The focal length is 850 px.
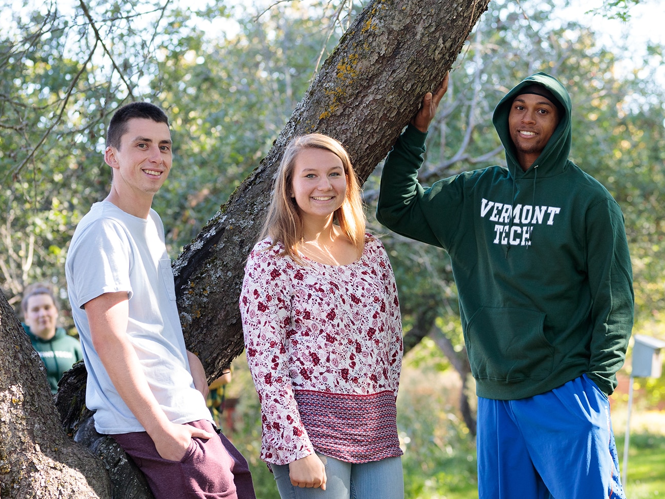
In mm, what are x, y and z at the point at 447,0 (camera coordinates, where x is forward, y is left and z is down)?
(3078, -421, -913)

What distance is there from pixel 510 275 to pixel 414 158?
626 mm

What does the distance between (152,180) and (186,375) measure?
0.61 meters

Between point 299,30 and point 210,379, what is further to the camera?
point 299,30

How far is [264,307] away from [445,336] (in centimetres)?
1155

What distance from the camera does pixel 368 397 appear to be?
269 centimetres

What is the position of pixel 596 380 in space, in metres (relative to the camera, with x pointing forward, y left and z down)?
(2.90, -0.92, 0.45)

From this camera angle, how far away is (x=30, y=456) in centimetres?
261

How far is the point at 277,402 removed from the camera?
8.43ft

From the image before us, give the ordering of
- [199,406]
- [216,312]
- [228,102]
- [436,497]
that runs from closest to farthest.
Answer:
[199,406] → [216,312] → [228,102] → [436,497]

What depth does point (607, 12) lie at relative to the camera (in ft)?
15.9

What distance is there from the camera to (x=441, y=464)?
43.5 feet

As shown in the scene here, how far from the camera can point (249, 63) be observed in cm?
989

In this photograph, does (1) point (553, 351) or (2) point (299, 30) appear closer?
(1) point (553, 351)

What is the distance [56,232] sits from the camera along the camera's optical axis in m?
7.80

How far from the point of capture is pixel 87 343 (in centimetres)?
262

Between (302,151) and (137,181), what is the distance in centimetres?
54

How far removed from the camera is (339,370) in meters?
2.65

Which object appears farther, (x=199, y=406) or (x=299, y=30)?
(x=299, y=30)

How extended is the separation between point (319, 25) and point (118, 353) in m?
7.70

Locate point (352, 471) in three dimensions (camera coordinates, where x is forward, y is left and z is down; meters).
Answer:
(2.69, -0.06, 0.70)

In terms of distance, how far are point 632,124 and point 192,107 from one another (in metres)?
5.85

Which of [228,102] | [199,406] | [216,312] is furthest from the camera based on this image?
[228,102]
